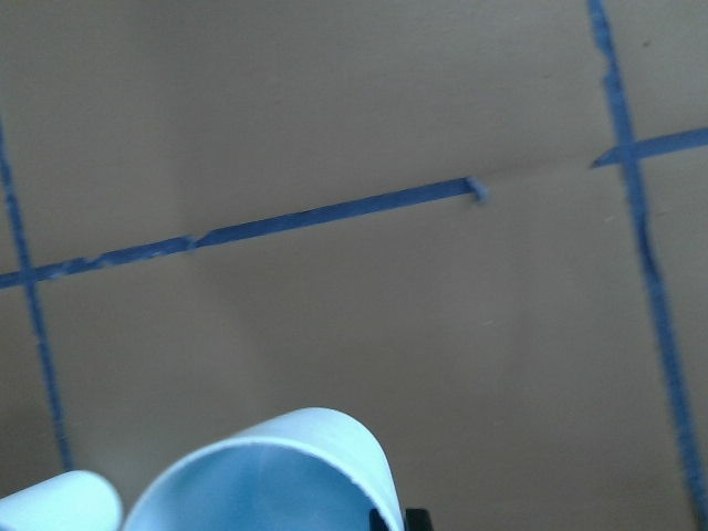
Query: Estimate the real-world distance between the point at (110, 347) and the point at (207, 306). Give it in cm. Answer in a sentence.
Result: The point at (207, 306) lies at a distance from the point at (110, 347) of about 7.6 cm.
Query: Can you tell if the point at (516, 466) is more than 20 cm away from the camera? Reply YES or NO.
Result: YES
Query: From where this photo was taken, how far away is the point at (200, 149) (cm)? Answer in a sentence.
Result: The point at (200, 149) has a depth from the camera of 33.0 cm.
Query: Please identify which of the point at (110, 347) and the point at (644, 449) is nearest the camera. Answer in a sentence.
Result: Of the point at (110, 347) and the point at (644, 449), the shallower in depth is the point at (644, 449).
